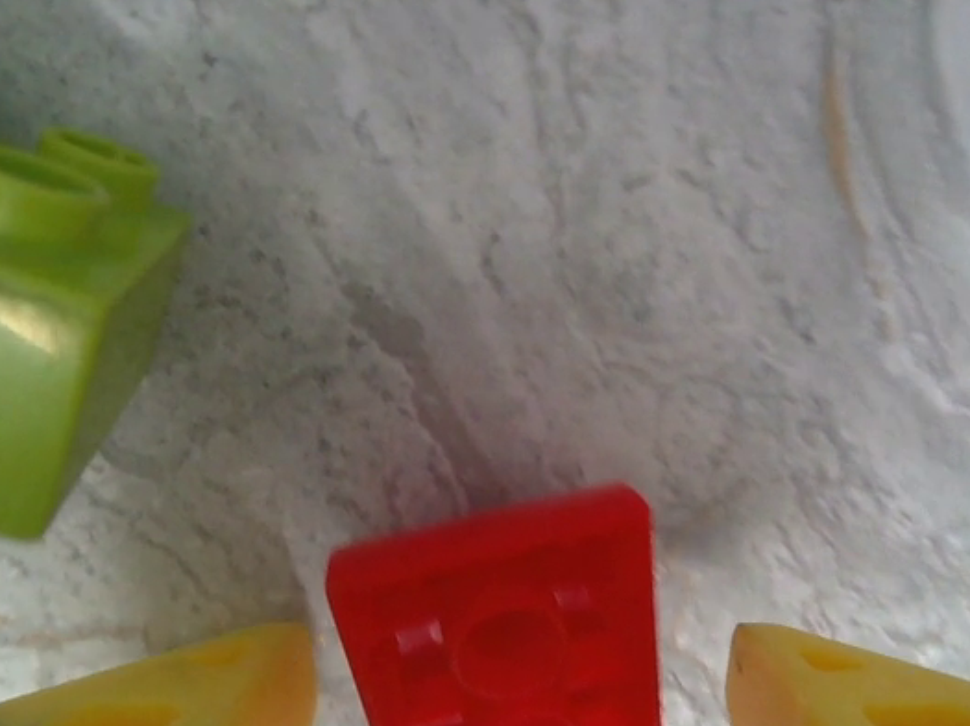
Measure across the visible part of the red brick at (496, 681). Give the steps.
Physical size: about 3.0 cm
Opposite edges: (365, 708), (656, 650)
Size in the image = sqrt((656 - 365)^2 + (708 - 650)^2) = 297 px
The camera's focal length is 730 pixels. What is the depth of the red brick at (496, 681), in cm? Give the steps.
Depth = focal length * physical size / size in the image = 730 * 3.0 / 297 = 7.4 cm
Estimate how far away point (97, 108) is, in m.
0.067
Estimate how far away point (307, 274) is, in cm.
7.8
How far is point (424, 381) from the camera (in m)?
0.085
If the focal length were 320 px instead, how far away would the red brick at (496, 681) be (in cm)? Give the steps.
Depth = focal length * physical size / size in the image = 320 * 3.0 / 297 = 3.2 cm
